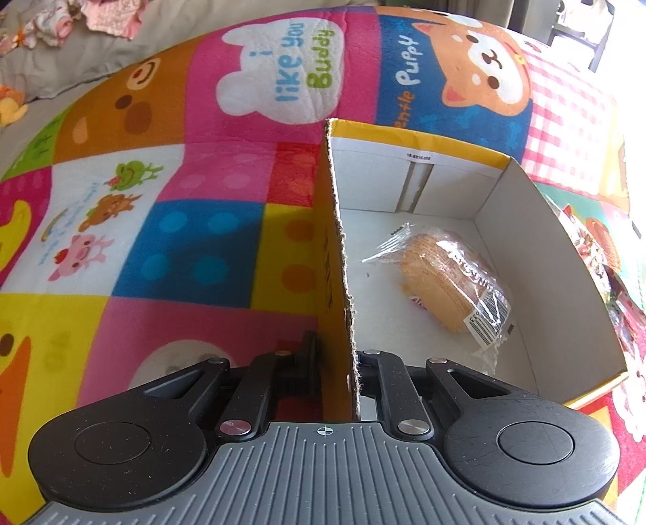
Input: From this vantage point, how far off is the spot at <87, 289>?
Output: 0.166m
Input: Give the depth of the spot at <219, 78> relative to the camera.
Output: 0.248m
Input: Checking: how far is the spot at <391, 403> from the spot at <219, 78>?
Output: 0.316m
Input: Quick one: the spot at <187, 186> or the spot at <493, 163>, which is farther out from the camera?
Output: The spot at <187, 186>
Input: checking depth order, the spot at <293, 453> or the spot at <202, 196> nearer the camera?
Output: The spot at <293, 453>
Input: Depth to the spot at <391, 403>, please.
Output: 0.068m
